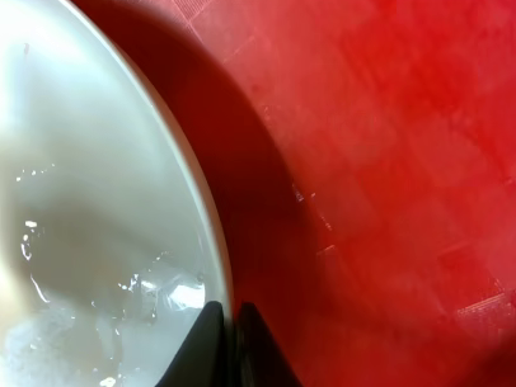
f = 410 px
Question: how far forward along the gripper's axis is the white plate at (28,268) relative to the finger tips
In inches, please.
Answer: 1.4 inches.

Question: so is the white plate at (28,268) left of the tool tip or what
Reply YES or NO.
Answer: YES.

